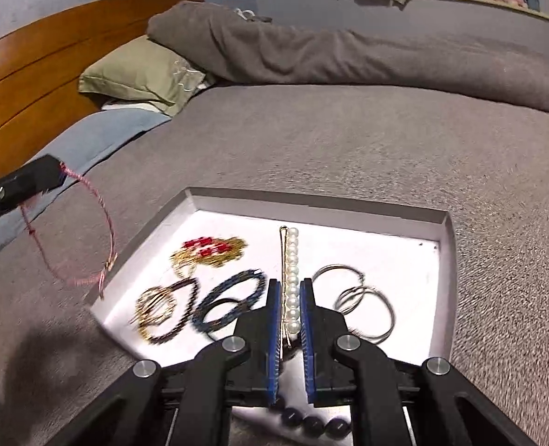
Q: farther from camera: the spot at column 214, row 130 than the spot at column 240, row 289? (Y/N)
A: Y
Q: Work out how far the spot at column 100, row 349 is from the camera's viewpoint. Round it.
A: about 21 cm
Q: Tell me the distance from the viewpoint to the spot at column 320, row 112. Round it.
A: about 54 cm
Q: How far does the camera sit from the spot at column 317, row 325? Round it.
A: about 9 cm
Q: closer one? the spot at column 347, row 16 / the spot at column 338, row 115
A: the spot at column 338, row 115
